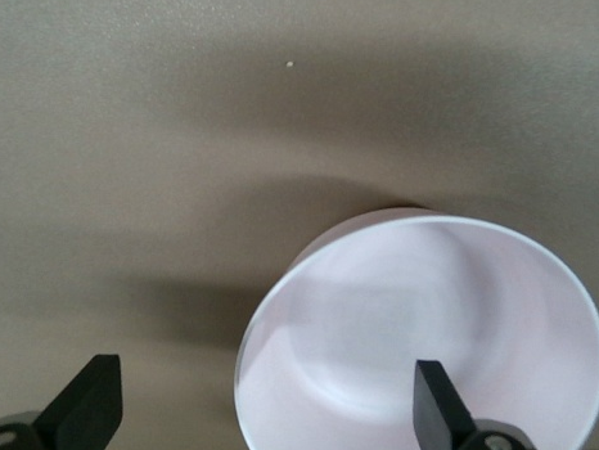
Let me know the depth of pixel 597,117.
approximately 17.8 centimetres
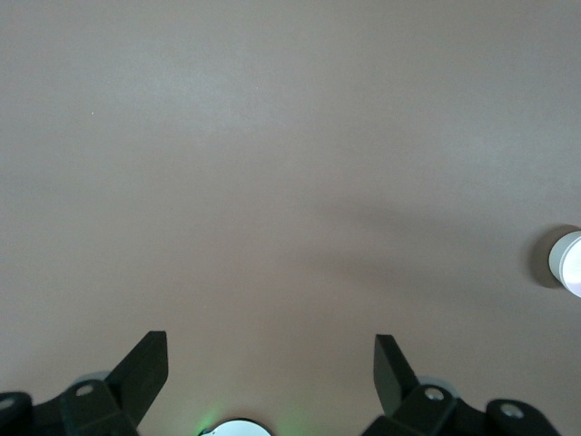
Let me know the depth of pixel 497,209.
approximately 61.1 centimetres
